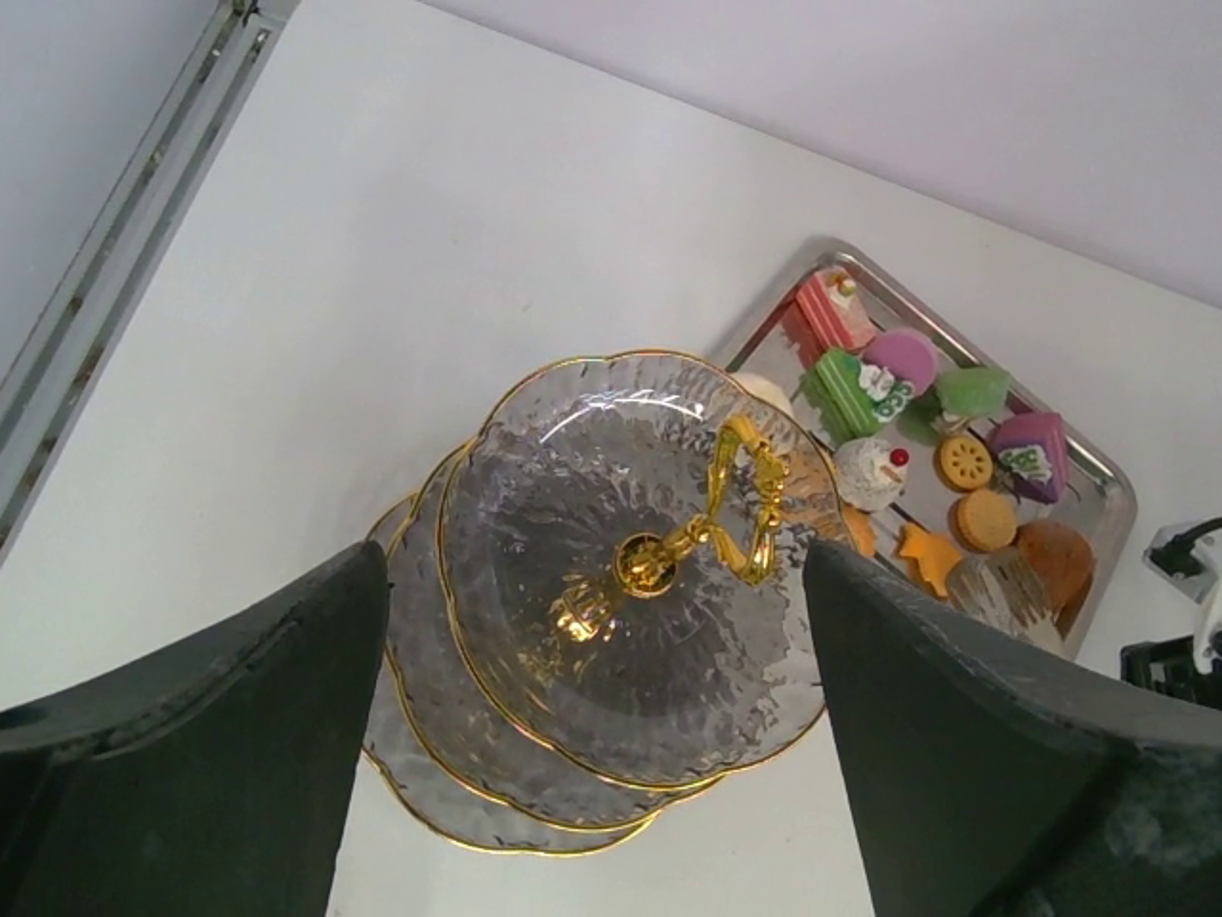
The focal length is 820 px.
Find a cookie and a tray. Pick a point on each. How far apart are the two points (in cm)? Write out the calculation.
Cookie: pixel (980, 514), depth ≈ 62.8 cm
Tray: pixel (1093, 507), depth ≈ 67.6 cm
Difference in the image plane ≈ 11.6 cm
Depth difference = 67.6 − 62.8 = 4.8 cm
Distance = √(difference in the image plane² + depth difference²) = √(11.6² + 4.8²) = 12.6 cm
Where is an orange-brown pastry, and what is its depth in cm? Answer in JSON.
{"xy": [1054, 545], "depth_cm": 62.9}
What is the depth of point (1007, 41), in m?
0.610
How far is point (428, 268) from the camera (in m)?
0.592
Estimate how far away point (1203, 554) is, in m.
0.413
